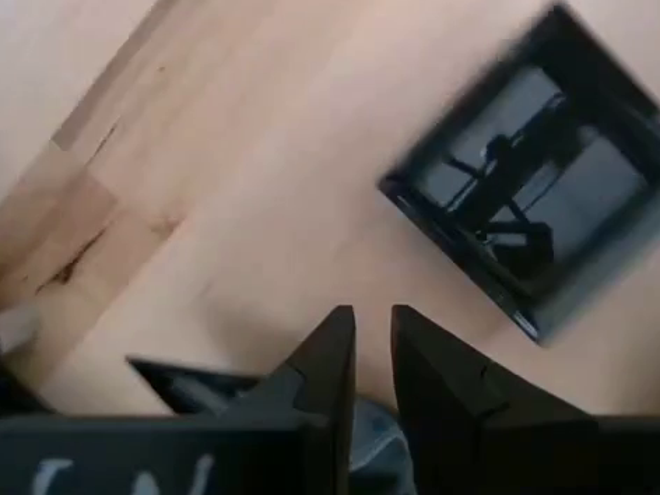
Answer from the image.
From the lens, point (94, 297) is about 15.2 cm away.
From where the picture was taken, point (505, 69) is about 12.1 cm away.
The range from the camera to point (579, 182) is 12.5 cm.
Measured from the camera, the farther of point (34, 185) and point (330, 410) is point (34, 185).
